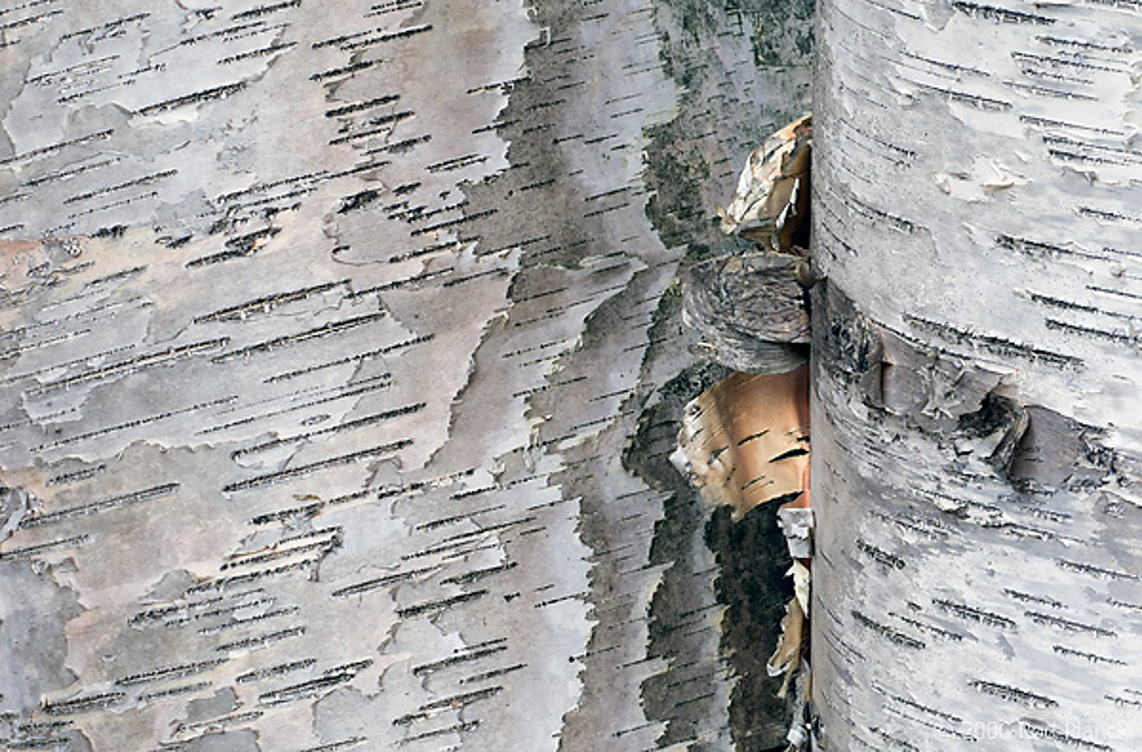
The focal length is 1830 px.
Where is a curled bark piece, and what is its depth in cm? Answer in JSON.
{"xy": [748, 440], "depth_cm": 88.8}
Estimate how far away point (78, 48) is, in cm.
86.2
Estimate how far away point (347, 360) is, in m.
0.884
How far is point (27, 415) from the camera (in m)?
0.899
